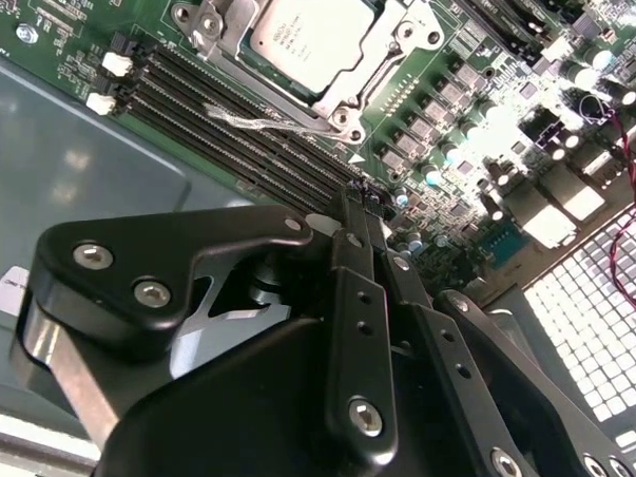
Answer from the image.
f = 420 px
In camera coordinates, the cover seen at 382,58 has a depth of 18.2 cm.
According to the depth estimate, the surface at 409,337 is 9.5 cm from the camera.
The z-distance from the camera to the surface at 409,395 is 8.0 cm.
